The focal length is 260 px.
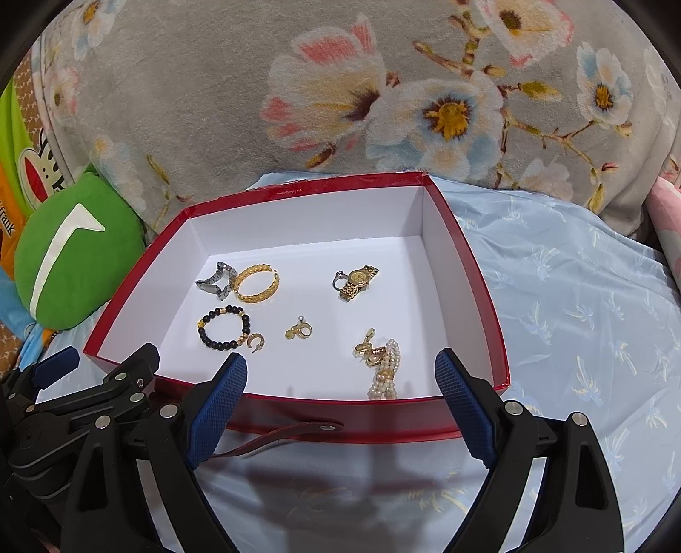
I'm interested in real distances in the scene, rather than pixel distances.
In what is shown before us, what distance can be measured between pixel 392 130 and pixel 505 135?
18.2 cm

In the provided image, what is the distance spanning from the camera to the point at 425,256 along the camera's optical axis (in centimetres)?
29.9

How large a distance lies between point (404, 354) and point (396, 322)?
1.42 inches

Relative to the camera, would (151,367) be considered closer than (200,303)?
Yes

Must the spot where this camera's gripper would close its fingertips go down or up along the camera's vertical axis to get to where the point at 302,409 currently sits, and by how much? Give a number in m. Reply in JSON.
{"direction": "down", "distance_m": 0.024}

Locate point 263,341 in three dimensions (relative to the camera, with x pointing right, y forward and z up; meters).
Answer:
(-0.077, 0.245, -0.054)

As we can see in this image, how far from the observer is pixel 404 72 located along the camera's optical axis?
0.248 meters

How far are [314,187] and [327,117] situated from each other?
11.7 centimetres

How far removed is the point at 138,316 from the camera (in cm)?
22.7

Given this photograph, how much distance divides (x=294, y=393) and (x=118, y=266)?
0.443 metres

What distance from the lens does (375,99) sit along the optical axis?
28.4cm

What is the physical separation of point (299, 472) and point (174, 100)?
479 mm

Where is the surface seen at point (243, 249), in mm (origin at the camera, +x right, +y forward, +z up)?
(-142, 360, 53)

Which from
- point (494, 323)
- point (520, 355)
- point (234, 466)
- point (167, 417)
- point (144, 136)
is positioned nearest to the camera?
point (167, 417)

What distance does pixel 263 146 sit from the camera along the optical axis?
0.344m

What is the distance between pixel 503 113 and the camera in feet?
0.880

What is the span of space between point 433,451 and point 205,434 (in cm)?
15.8

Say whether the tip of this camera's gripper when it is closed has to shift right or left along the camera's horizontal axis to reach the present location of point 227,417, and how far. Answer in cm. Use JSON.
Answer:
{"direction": "left", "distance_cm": 4.5}

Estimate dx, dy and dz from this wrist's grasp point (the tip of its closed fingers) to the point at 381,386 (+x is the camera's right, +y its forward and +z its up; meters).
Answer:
(0.029, 0.063, -0.041)

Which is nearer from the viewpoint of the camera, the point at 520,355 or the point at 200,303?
the point at 520,355

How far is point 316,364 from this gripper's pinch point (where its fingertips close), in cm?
10.2

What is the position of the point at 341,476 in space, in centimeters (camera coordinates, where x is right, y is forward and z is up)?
(0.0, 15.0, -13.3)

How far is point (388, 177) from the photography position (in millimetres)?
277

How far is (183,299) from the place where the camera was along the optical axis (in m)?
0.307

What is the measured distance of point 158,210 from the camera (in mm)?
413

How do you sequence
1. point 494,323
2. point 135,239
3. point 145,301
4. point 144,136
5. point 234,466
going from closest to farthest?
1. point 494,323
2. point 234,466
3. point 145,301
4. point 144,136
5. point 135,239

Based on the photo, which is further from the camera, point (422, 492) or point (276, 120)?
point (276, 120)
